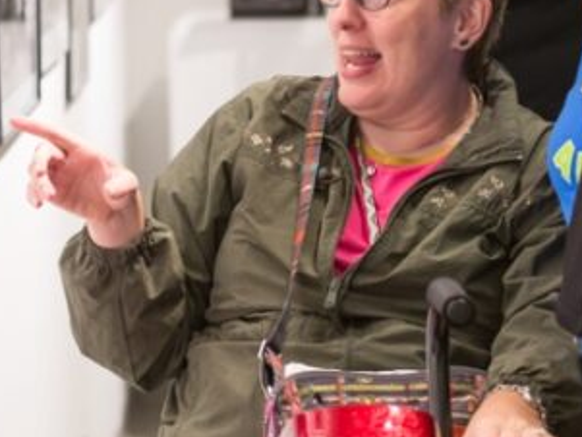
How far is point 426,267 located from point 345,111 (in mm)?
264

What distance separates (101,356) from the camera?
2.93 meters

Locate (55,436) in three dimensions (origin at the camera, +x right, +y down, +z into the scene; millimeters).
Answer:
(-458, 423, 4513)

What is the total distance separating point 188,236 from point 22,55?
0.89m

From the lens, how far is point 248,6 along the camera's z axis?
6.53m

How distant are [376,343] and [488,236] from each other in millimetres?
202

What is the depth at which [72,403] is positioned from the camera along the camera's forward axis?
490cm

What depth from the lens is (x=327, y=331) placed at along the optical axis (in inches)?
117

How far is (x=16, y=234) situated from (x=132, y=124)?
3.04 meters

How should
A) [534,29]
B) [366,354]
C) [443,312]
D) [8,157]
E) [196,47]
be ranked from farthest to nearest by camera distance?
1. [196,47]
2. [534,29]
3. [8,157]
4. [366,354]
5. [443,312]

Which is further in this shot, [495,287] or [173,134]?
[173,134]

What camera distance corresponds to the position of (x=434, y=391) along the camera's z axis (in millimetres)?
2494

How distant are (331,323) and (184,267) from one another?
21 centimetres

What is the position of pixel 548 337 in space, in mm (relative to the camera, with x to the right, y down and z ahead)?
(314, 145, 2806)

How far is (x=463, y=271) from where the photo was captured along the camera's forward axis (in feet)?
9.66

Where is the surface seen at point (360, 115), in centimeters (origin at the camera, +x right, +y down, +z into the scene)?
(9, -14, 304)

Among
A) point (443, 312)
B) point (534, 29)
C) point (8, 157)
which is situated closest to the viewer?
point (443, 312)

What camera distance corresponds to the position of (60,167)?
265 cm

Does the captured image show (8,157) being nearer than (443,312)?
No

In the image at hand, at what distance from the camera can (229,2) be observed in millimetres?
6658

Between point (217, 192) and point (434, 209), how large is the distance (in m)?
0.29

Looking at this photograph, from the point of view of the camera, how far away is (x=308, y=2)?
6.57 m

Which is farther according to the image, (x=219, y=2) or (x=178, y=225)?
(x=219, y=2)
